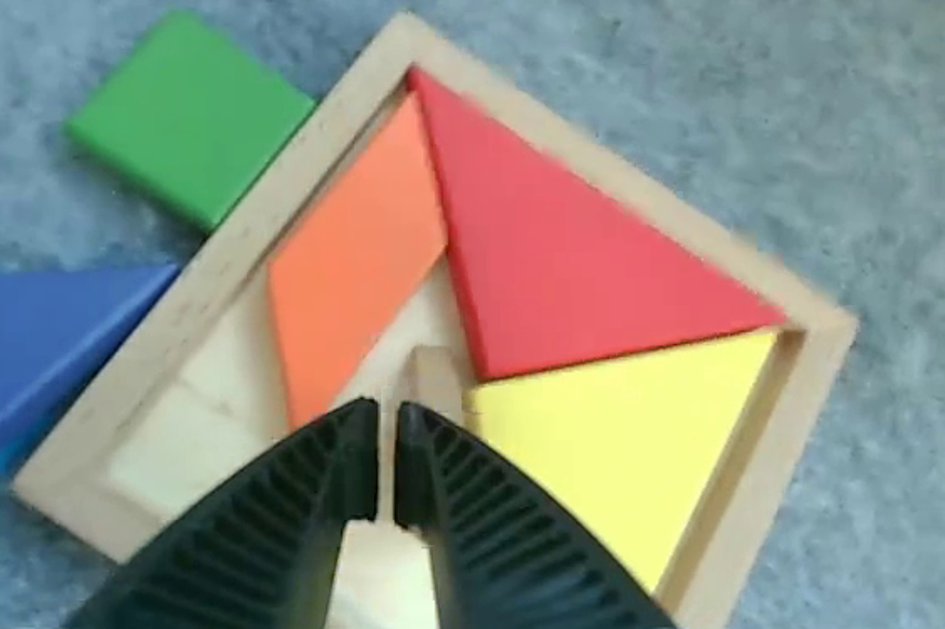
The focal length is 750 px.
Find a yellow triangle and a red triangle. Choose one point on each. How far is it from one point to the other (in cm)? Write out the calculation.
Yellow triangle: pixel (621, 436), depth ~ 14.9 cm
Red triangle: pixel (566, 279), depth ~ 15.4 cm
Gap in the image plane ~ 3.2 cm
Depth gap = 15.4 - 14.9 = 0.5 cm
Straight-line distance = sqrt(gap in the image plane**2 + depth gap**2) = sqrt(3.2**2 + 0.5**2) = 3.2 cm
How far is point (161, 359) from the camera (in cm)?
13.5
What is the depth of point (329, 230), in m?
0.147
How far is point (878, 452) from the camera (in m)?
0.169
